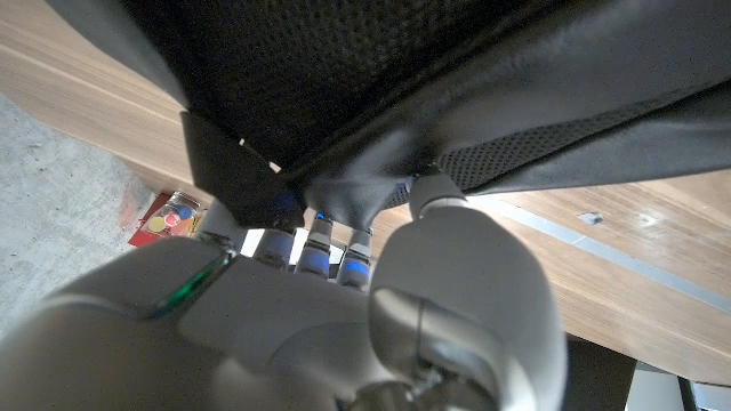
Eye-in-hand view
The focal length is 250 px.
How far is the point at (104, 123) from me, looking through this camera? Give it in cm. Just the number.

32.2

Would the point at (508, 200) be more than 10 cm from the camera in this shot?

Yes

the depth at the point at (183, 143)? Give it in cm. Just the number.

30.6

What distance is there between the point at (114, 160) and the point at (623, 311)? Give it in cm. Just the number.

94.5

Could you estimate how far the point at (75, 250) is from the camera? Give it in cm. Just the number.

53.1

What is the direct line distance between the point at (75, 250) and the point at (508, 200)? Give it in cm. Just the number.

79.5

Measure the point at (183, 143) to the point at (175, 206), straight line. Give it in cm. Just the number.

39.4

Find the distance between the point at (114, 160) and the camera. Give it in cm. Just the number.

54.5

